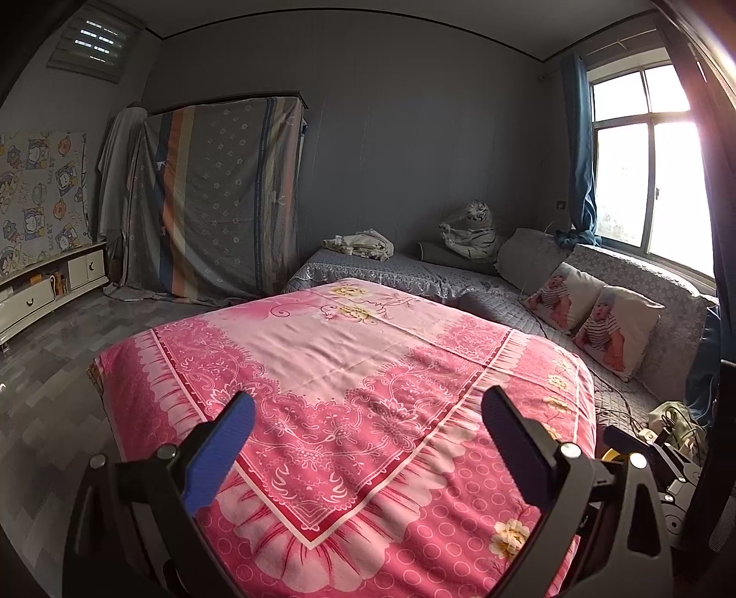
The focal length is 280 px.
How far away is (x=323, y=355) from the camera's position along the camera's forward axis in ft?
1.513

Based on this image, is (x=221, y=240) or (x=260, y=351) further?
(x=221, y=240)

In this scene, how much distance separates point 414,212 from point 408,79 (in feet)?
4.377

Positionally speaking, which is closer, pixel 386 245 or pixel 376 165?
pixel 386 245

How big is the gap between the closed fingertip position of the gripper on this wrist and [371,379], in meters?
0.286

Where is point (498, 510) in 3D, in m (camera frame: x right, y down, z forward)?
(0.123, 0.185, 0.197)

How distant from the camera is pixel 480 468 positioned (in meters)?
0.251

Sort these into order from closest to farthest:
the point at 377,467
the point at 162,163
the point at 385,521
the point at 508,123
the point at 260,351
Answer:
1. the point at 385,521
2. the point at 377,467
3. the point at 260,351
4. the point at 162,163
5. the point at 508,123

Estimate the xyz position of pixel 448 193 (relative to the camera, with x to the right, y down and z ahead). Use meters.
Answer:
(0.717, -1.073, 2.309)

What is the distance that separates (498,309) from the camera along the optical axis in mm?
1289

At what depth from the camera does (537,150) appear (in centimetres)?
214.2

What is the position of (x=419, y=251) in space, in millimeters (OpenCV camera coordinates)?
(440, -532, 2377)

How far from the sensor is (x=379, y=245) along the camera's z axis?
200.7cm

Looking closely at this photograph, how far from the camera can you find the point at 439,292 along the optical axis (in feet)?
5.265

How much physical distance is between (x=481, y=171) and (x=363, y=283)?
2125mm

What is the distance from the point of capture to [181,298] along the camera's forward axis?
6.578ft

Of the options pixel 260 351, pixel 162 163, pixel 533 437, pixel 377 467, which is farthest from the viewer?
pixel 162 163

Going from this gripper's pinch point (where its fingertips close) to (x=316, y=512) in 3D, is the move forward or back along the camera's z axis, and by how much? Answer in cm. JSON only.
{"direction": "forward", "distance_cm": 5.9}

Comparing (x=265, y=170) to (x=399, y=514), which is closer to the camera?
(x=399, y=514)

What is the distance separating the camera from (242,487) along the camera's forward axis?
19.6 centimetres

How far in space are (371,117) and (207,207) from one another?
1574mm

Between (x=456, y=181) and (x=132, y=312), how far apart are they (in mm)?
2942

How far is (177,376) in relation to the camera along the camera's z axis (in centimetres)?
32.6

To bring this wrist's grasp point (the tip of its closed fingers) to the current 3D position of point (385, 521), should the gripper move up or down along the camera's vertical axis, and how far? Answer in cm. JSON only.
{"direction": "down", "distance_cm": 14.0}

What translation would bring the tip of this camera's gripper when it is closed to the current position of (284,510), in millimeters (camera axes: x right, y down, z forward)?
(-69, 129, 56)

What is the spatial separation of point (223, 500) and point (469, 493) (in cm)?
22.6

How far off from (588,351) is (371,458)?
1188 millimetres
